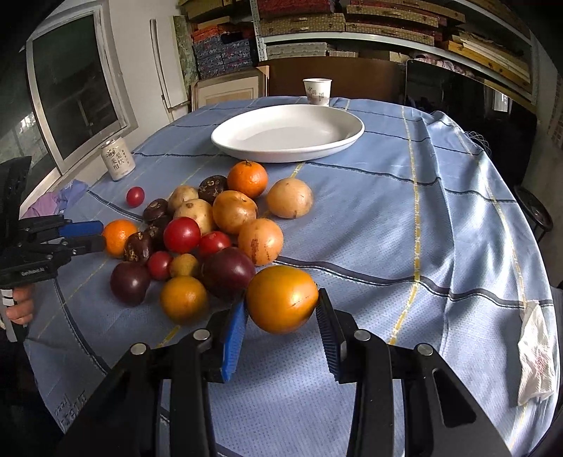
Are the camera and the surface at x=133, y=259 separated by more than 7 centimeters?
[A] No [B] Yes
B
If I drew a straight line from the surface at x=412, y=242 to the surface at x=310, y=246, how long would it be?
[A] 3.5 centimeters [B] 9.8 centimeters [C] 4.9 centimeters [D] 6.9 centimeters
B
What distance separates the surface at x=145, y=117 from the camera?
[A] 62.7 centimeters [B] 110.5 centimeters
B
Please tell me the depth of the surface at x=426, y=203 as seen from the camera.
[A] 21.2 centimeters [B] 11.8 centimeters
A
